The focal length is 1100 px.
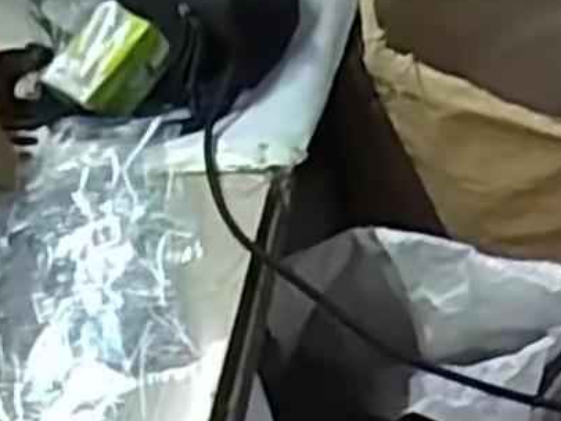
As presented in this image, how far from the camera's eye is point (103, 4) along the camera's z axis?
0.79m

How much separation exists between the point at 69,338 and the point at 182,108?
238 millimetres

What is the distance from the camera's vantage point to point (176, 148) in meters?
0.74

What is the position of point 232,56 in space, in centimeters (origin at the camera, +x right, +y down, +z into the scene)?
(-3.4, -11.1, 80.4)

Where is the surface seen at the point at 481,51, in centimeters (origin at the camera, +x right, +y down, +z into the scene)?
(20.5, -16.2, 111.0)

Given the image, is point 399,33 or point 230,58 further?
point 399,33

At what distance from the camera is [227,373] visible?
0.57m

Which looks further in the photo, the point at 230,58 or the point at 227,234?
the point at 230,58

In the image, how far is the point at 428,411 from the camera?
2.318 ft

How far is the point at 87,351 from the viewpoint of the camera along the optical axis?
57.5 centimetres

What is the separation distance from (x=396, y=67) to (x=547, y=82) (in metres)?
0.31

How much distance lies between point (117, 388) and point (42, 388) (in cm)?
3.9

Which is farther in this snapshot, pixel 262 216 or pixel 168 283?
pixel 262 216

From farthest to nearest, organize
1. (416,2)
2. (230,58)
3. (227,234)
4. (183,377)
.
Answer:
(416,2)
(230,58)
(227,234)
(183,377)

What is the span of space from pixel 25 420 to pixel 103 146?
237mm

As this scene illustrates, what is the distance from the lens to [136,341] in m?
0.58

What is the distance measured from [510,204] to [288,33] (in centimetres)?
23.9

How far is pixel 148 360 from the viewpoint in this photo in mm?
577

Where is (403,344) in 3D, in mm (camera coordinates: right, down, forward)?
(100, 109, 886)

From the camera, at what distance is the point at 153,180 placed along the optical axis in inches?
27.95

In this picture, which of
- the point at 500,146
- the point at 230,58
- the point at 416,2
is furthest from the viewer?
the point at 416,2

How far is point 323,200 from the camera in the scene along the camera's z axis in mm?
1056

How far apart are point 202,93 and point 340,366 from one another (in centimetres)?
26.3
